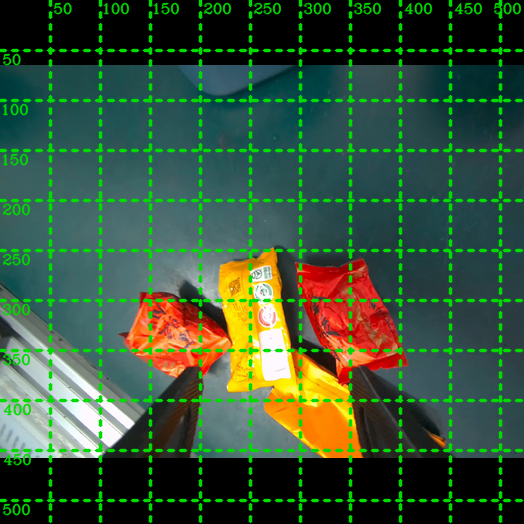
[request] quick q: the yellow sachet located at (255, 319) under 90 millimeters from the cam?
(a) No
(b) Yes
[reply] a
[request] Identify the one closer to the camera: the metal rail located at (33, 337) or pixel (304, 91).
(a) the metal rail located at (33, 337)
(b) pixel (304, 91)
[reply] b
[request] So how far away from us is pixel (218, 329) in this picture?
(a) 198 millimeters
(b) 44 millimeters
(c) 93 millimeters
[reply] a
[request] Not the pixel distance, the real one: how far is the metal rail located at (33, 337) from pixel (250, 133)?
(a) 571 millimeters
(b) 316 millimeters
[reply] b
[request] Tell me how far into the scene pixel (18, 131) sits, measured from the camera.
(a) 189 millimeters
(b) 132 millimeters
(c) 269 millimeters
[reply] c
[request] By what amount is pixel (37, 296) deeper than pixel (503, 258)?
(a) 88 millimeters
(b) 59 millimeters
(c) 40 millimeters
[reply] a
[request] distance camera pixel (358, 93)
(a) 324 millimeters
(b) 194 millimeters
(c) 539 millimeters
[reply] b
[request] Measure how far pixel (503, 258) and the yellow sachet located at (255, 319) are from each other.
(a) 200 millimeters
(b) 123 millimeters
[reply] a
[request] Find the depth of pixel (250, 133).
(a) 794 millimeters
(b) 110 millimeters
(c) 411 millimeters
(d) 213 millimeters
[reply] d
